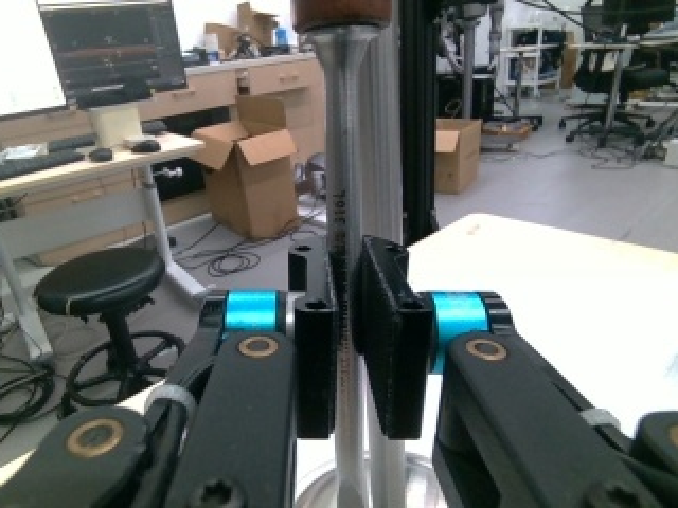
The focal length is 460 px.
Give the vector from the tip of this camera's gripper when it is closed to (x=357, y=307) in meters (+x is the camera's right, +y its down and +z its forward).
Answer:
(0.004, 0.005, -0.010)

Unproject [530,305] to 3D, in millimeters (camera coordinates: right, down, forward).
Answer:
(208, 57, 521)

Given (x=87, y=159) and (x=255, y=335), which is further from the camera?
(x=87, y=159)

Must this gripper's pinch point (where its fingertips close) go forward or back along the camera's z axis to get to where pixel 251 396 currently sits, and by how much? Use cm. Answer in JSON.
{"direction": "back", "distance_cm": 5.4}

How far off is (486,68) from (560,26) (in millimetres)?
925

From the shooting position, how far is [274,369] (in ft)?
0.215

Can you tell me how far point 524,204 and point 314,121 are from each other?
133.0 cm

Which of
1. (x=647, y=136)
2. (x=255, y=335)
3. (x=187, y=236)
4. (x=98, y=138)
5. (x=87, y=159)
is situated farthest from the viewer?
(x=647, y=136)

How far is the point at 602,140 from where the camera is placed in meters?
3.573

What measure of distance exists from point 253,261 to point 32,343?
920 millimetres

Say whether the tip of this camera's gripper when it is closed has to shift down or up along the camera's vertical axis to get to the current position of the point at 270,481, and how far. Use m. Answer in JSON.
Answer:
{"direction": "down", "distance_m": 0.016}

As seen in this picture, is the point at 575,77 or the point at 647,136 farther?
the point at 575,77

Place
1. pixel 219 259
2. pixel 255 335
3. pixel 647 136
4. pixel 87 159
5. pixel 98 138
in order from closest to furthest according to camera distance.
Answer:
pixel 255 335 → pixel 87 159 → pixel 98 138 → pixel 219 259 → pixel 647 136

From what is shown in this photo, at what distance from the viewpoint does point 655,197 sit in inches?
101.33

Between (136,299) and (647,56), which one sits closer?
(136,299)

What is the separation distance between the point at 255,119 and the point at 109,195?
0.909 meters

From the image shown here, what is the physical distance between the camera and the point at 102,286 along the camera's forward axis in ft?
3.350

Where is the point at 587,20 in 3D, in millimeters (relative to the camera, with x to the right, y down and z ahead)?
(1815, -1719, 3524)

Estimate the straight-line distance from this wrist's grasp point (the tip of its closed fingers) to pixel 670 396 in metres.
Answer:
0.396

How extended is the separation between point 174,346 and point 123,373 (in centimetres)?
18.4

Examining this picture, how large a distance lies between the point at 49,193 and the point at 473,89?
3421 mm

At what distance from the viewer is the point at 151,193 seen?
5.824 ft

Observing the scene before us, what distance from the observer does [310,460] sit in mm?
337

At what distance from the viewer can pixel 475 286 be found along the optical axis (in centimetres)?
56.1

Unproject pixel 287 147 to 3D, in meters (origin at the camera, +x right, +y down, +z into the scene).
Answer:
(-0.250, -0.507, 2.171)

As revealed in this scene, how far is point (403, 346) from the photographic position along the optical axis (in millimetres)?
82

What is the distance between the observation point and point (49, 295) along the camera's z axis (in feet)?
3.274
